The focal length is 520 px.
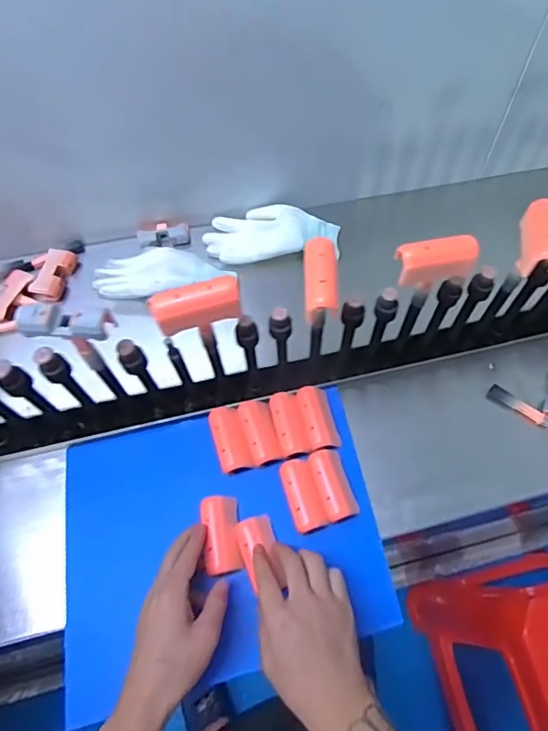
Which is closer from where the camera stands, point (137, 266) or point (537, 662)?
point (137, 266)

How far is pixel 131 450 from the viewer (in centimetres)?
67.5

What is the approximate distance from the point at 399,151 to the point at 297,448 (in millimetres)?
478

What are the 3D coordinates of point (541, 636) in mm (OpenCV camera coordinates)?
(422, 410, 850)

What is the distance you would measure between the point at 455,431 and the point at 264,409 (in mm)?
314

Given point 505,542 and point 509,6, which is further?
point 505,542

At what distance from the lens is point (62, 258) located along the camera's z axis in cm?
77.4

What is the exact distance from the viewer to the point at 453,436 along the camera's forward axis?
30.94 inches

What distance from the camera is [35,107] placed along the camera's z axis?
25.63 inches

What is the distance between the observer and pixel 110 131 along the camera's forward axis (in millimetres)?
720

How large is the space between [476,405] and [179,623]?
49.5cm

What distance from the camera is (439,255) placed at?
46.5 centimetres

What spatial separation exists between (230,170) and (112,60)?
0.221 meters

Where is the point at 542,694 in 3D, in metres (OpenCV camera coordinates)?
(0.409, 0.481, 0.833)

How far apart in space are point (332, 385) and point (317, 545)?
0.647 ft

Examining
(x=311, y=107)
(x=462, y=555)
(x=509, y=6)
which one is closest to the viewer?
(x=509, y=6)

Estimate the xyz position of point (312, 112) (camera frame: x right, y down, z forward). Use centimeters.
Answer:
(5.9, -38.4, 72.0)

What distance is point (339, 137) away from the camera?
74.0 centimetres

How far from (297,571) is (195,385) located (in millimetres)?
240

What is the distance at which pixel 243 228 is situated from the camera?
0.798 m

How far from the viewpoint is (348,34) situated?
628 millimetres

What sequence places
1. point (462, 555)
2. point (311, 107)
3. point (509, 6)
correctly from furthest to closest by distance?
point (462, 555) > point (311, 107) > point (509, 6)

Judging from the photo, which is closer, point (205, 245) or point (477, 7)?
point (477, 7)
